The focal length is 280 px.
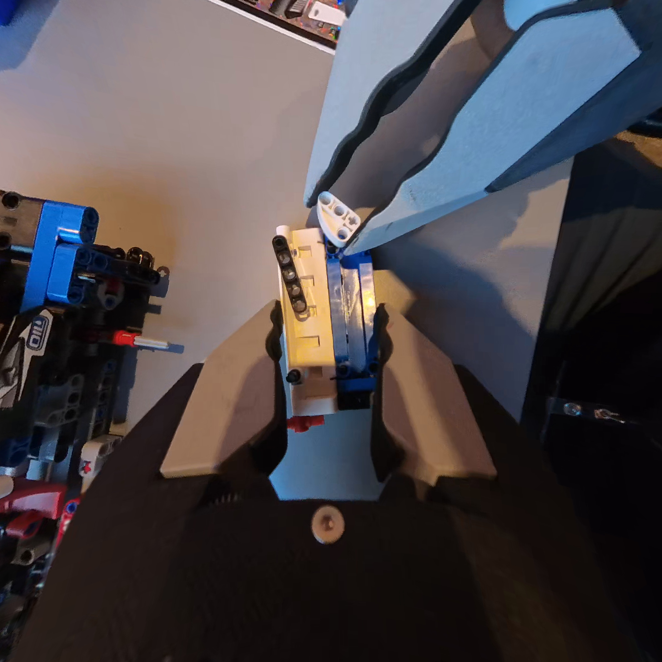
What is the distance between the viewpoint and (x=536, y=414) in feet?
0.760

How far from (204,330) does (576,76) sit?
170 millimetres

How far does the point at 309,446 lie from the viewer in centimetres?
15.1

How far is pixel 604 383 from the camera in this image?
0.204 meters

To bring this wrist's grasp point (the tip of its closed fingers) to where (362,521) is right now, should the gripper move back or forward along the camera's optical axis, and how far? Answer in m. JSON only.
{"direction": "back", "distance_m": 0.102}

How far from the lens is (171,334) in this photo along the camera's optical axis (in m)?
0.153

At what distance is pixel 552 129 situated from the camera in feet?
0.265

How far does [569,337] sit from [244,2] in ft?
1.115

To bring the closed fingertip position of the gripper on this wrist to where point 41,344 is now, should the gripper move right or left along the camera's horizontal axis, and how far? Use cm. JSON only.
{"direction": "left", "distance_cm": 10.4}

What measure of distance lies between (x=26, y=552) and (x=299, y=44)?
0.968 ft

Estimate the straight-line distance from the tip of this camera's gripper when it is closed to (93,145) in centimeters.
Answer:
16.1

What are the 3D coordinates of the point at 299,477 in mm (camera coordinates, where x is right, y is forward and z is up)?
(-17, 150, -79)

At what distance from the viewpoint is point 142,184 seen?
0.512 ft

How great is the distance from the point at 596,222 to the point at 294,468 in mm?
326

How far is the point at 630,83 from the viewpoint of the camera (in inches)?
2.78

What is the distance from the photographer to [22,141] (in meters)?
0.156

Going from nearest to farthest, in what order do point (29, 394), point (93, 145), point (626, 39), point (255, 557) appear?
1. point (255, 557)
2. point (626, 39)
3. point (29, 394)
4. point (93, 145)

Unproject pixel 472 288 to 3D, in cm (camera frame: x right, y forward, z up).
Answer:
(7.9, 15.5, 2.4)

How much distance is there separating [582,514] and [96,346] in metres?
0.331

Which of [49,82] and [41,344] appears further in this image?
[49,82]

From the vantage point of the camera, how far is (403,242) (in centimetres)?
15.6

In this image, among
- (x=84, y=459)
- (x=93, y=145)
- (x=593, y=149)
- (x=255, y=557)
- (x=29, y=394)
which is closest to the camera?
(x=255, y=557)

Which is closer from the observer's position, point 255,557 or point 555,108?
point 255,557

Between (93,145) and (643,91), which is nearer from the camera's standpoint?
(643,91)

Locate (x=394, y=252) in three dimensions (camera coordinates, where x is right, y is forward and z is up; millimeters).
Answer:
(36, 156, 44)

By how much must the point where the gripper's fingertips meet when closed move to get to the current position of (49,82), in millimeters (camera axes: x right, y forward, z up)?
(-160, 5, 126)

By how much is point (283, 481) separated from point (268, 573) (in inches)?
4.53
